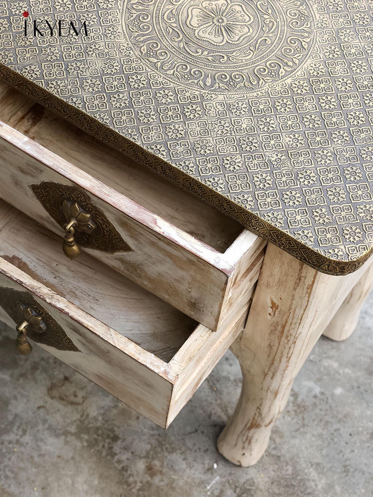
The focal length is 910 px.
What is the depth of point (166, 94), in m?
1.002
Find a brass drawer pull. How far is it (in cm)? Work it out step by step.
Position in the image: (78, 219)
Edges: (33, 184), (129, 251)
Apparent span = √((129 − 33)² + (251 − 184)²) = 117 px
True span ≈ 12.5 cm
Depth = focal length × true span ÷ apparent span = 910 × 12.5 ÷ 117 = 97.2 cm
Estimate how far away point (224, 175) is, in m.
0.941
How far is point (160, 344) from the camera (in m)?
1.033
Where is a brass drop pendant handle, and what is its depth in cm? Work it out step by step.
Position in the image: (74, 225)
Edges: (71, 260), (77, 202)
Apparent span = √((77 − 71)² + (260 − 202)²) = 58 px
True span ≈ 6.2 cm
Depth = focal length × true span ÷ apparent span = 910 × 6.2 ÷ 58 = 97.3 cm
